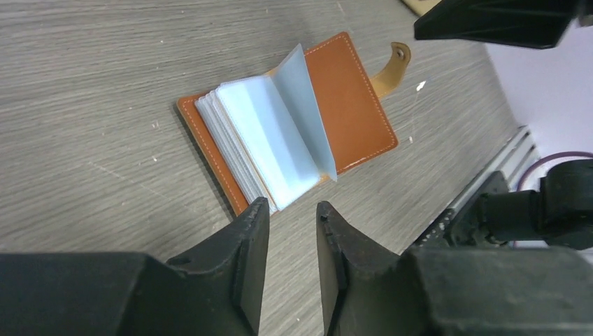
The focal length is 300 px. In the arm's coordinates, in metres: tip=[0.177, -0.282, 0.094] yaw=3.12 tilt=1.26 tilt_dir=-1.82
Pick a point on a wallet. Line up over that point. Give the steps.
Wallet: pixel (289, 125)
Spot straight below the gripper: (227, 224)
Offset right in the picture ≈ 0.032 m
Offset up in the picture ≈ 0.074 m
Picture right, in the arm's axes = (cos(yaw), sin(yaw)) = (cos(3.12), sin(3.12)) = (-1.000, 0.022)
Picture up, in the arm's axes = (-sin(yaw), cos(yaw)) = (-0.022, -1.000)
Move = offset right × picture right + offset up × picture up = 0.032 × (-1.000, 0.022) + 0.074 × (-0.022, -1.000) = (-0.034, -0.073) m
Goal = tip + move = (0.177, -0.282) + (-0.034, -0.073) = (0.143, -0.355) m
Length of the move = √((-0.034)² + (-0.073)²) = 0.081 m
Lined up already (within 0.02 m)? 0.081 ≥ 0.02, so no
